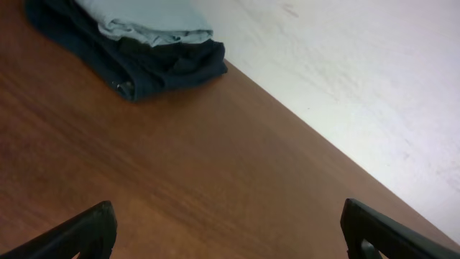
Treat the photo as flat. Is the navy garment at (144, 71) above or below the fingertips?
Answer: above
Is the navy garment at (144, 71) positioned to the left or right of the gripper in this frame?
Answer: left
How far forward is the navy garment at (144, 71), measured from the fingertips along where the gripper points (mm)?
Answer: 229
